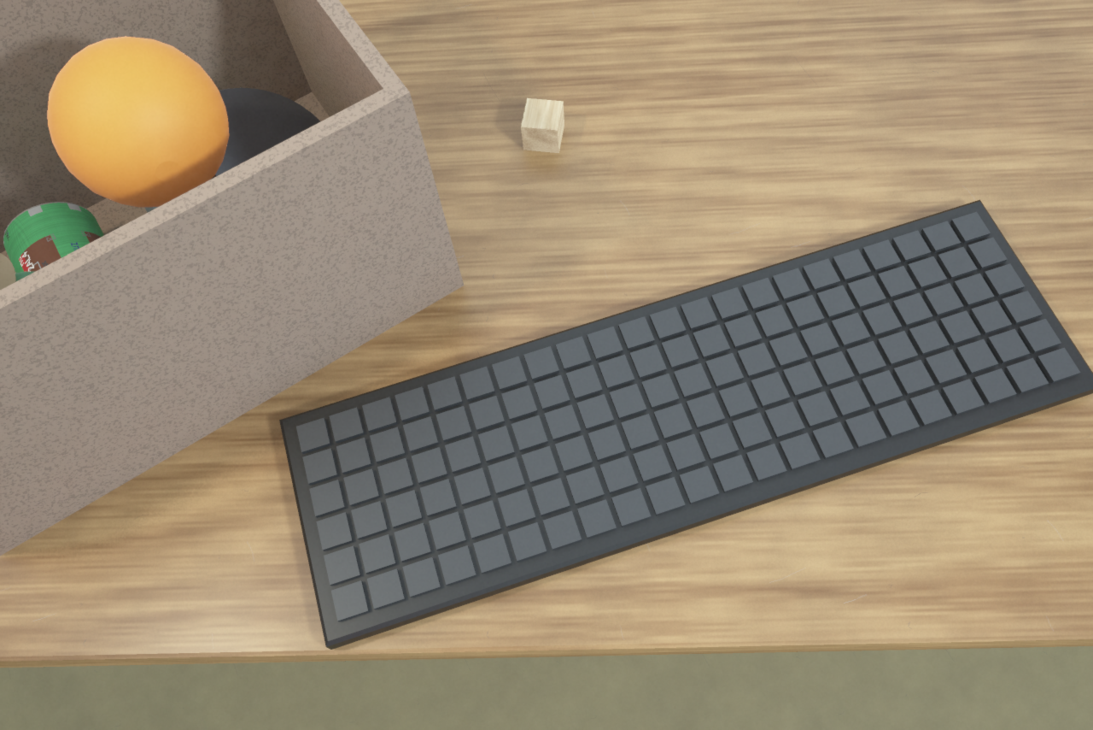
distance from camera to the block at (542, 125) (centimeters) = 57.1
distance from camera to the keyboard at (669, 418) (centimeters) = 48.9
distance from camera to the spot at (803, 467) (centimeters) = 47.6
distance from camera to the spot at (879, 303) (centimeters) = 51.4
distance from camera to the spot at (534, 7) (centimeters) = 64.6
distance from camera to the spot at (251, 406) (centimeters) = 52.2
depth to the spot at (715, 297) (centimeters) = 51.8
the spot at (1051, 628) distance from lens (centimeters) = 44.8
